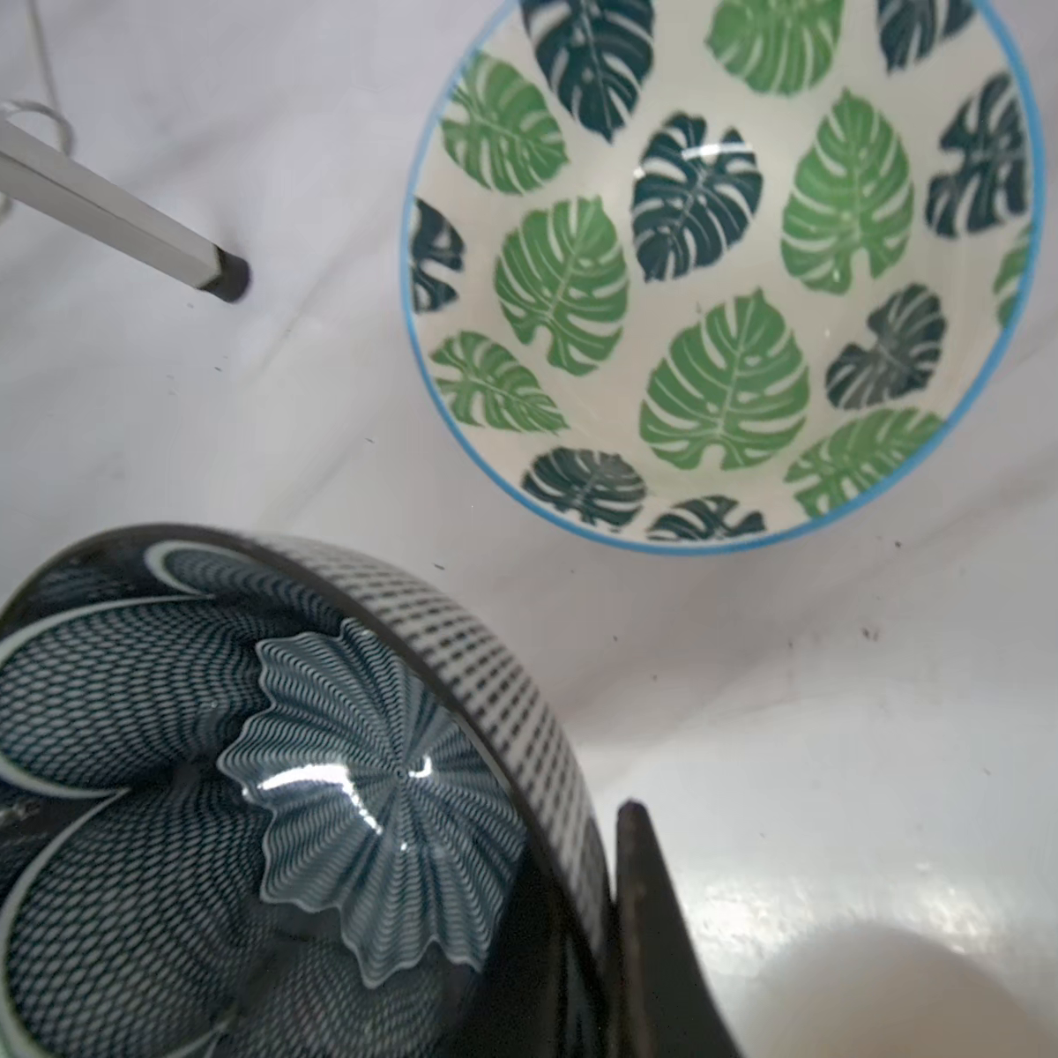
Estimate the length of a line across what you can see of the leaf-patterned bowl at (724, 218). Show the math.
Physical size ≈ 12.0 cm
Edge pixels: (403, 276), (1031, 276)
Size in pixels = 1031 - 403 = 628 px
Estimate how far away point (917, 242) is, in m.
0.123
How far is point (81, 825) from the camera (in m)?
0.110
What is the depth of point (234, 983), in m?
0.119
